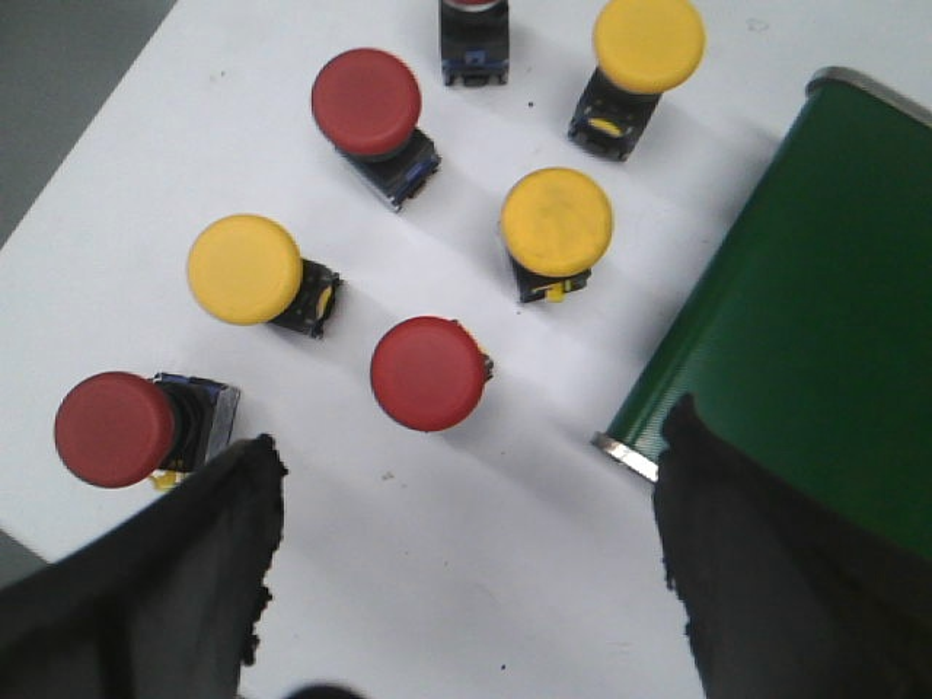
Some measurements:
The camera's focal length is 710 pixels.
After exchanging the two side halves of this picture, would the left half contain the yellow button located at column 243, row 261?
No

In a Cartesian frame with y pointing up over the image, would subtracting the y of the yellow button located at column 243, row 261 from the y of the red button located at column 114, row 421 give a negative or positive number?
Negative

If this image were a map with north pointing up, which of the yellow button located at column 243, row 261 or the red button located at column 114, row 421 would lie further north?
The yellow button

